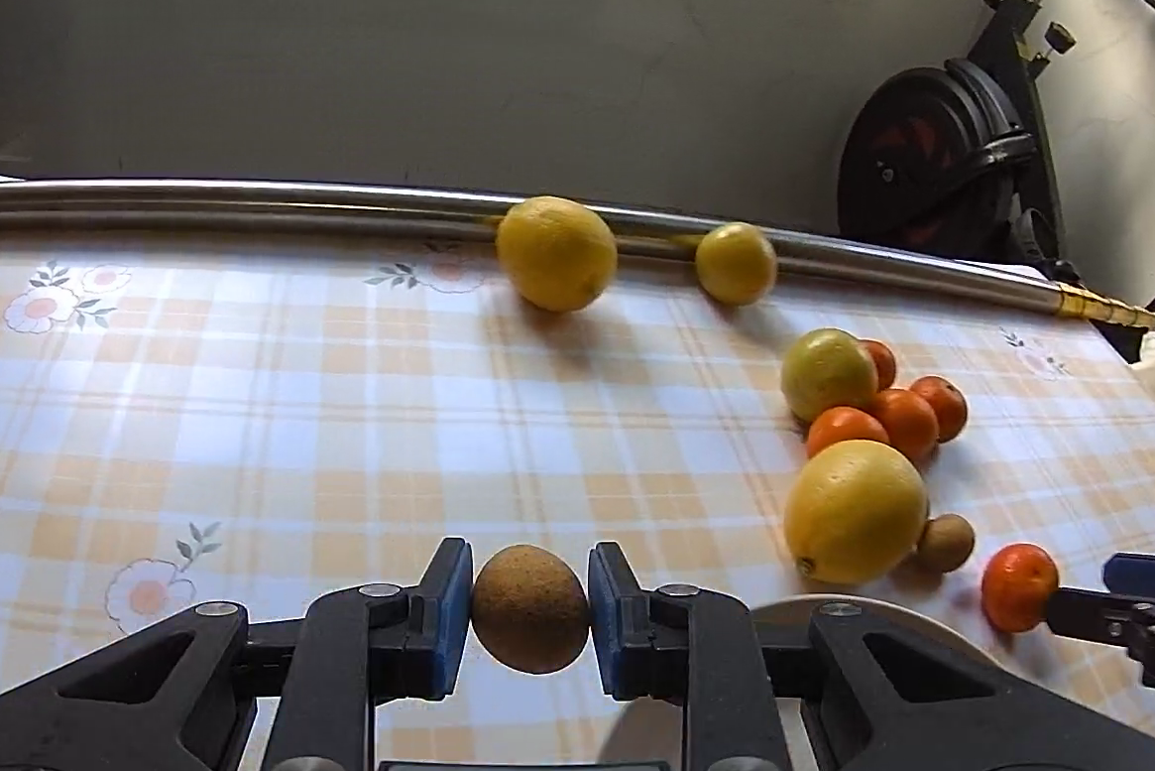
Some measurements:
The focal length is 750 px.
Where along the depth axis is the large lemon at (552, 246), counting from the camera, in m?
0.350 meters
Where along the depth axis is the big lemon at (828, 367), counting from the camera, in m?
0.325 meters
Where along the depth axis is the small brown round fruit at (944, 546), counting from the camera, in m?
0.281 meters
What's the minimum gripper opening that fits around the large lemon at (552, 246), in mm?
60 millimeters
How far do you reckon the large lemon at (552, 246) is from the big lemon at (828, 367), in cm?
14.2 centimeters
